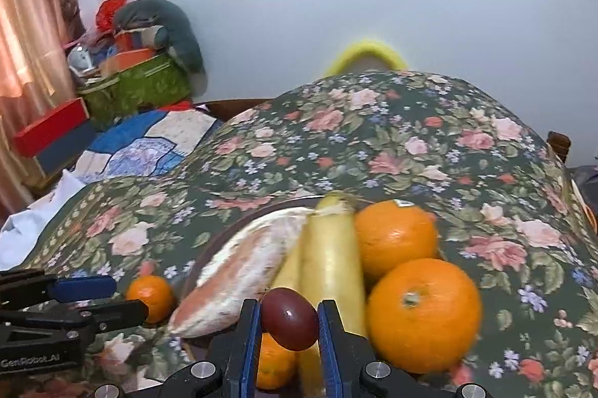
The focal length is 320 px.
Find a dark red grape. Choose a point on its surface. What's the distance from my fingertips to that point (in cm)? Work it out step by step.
Where the fingertips would meet: at (288, 321), depth ≈ 12.9 cm
Dark red grape: at (290, 319), depth ≈ 11.8 cm
Ahead = object depth − fingertip depth = 11.8 − 12.9 = -1.1 cm
Right of the fingertips ≈ 0.1 cm
Down from the fingertips ≈ -0.4 cm
Distance = √(ahead² + right² + down²) = √((-1.1)² + 0.1² + (-0.4)²) = 1.2 cm
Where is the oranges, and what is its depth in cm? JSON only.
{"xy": [423, 314], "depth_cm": 13.7}
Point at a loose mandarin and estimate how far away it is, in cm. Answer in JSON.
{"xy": [150, 296], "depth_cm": 21.4}
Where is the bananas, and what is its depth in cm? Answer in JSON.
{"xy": [331, 263], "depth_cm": 16.9}
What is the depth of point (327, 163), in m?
0.446
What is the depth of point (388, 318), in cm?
14.8
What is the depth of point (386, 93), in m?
0.492
